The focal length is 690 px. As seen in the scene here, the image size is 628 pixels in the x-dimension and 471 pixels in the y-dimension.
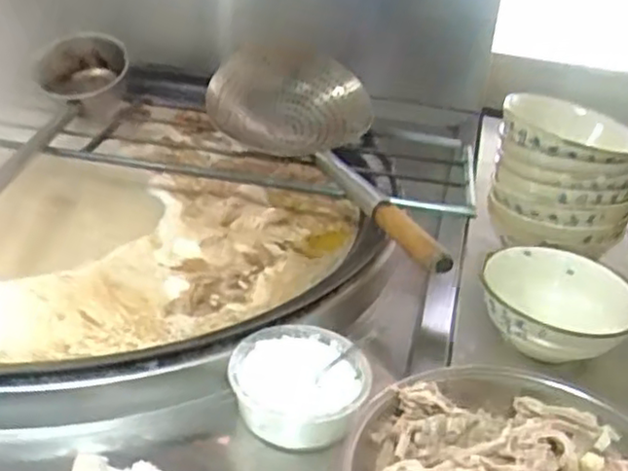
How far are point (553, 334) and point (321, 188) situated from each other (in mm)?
367

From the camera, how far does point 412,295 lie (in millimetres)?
799

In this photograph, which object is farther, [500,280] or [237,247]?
[237,247]

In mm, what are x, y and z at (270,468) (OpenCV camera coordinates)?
(-42, 225, 662)

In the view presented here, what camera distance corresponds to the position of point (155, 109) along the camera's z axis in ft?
3.260

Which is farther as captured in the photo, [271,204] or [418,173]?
[271,204]

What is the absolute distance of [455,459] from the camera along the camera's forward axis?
0.505m

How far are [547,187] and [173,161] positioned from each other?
0.540 meters

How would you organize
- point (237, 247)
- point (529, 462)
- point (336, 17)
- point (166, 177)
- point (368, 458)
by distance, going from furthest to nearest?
point (166, 177) > point (237, 247) > point (336, 17) > point (368, 458) > point (529, 462)

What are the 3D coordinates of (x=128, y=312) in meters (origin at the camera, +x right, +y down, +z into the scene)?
(-0.215, 0.089, 0.786)

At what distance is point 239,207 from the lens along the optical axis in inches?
35.66

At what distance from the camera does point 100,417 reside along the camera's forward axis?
0.693m

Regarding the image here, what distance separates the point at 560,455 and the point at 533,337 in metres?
0.131

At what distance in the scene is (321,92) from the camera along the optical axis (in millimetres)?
837

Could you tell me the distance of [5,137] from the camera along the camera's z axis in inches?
37.92

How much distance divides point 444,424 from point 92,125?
0.696 m

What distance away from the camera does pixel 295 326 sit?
0.709 m

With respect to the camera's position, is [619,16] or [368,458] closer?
[368,458]

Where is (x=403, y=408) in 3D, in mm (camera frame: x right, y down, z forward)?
(71, 137, 549)

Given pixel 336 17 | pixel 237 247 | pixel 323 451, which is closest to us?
pixel 323 451

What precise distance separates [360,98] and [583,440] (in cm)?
45.0

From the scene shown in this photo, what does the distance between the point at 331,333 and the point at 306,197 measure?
250 millimetres

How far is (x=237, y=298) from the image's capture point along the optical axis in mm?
807
